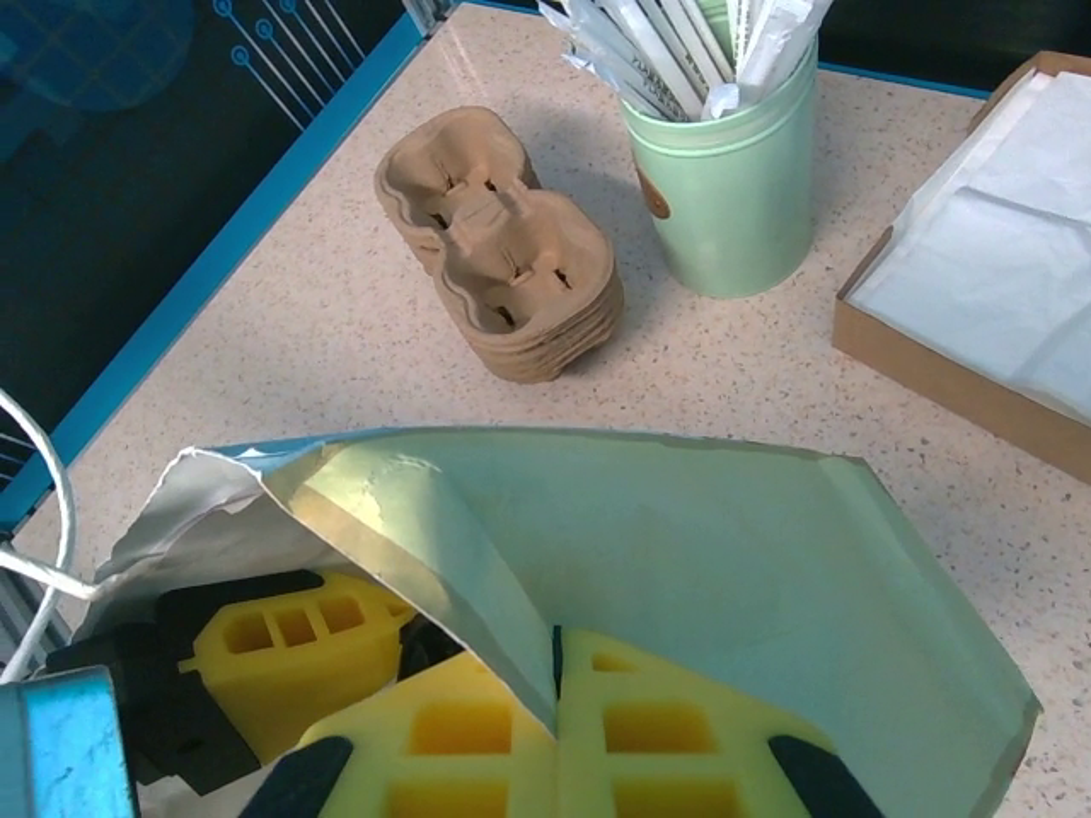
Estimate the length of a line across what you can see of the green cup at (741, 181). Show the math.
Physical size: about 9.5 cm
Opposite edges: (652, 210), (811, 159)
Size in pixels = sqrt((811 - 652)^2 + (210 - 159)^2) = 167 px
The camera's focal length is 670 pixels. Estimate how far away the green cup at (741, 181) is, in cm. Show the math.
Depth = focal length * physical size / size in pixels = 670 * 9.5 / 167 = 38.1 cm
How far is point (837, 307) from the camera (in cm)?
38.3
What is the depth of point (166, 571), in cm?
14.2
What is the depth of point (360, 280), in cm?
59.2
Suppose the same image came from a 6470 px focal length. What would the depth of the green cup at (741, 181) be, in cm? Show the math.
Depth = focal length * physical size / size in pixels = 6470 * 9.5 / 167 = 368.1 cm
